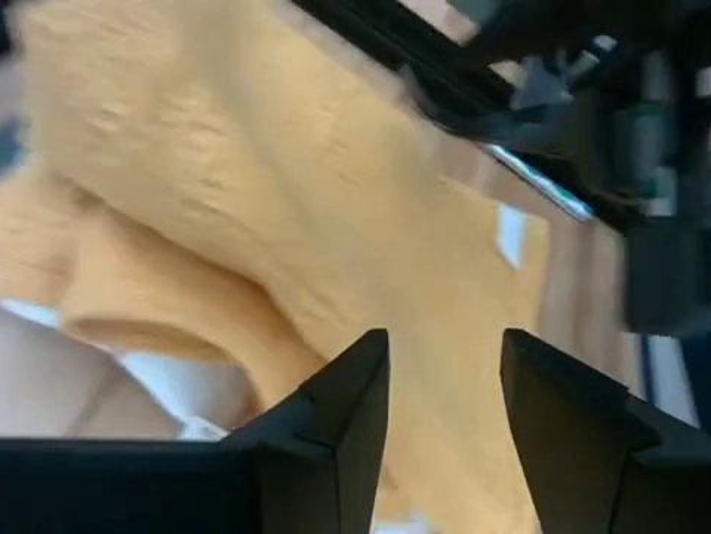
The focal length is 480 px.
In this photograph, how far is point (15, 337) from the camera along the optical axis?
205 mm

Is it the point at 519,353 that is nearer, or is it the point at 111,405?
the point at 519,353

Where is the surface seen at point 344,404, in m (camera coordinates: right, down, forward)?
(-0.002, 0.020, 0.070)

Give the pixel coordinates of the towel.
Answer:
(254,193)

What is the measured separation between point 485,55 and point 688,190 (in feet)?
0.327

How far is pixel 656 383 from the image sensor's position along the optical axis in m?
0.342

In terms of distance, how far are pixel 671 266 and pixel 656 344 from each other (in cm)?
28.9

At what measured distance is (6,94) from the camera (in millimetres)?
258

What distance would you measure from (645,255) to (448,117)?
0.304 metres

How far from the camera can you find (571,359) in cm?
8.3

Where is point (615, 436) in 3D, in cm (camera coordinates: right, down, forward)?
(3.3, 2.1, 5.8)

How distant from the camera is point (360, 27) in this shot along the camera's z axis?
413 mm

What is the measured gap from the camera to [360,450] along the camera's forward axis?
71 mm

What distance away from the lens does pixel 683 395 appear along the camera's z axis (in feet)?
1.029

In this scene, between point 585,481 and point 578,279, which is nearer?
point 585,481

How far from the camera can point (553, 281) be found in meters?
0.364

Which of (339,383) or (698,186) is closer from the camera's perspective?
(339,383)
